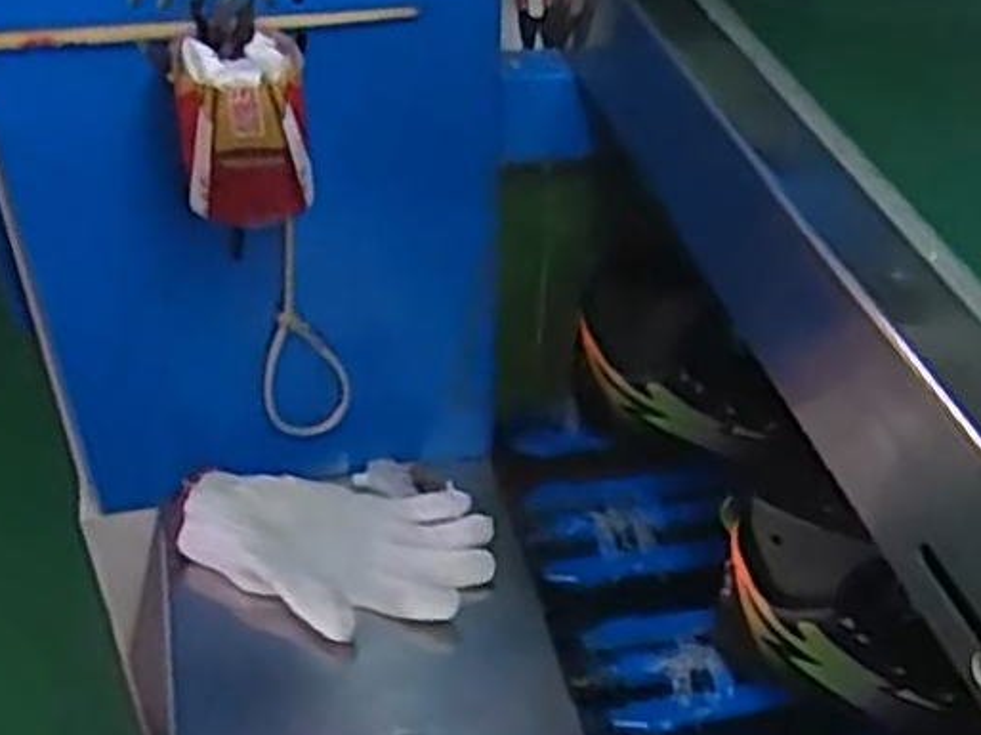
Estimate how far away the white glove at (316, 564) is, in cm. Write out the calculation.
Edge pixels: (176, 547), (494, 534)
Actual size ≈ 21.2 cm
Size in pixels = √((494 - 176)² + (547 - 534)²) = 318 px
Focal length ≈ 1190 px
Distance = focal length · actual size / size in pixels = 1190 · 21.2 / 318 = 79.3 cm
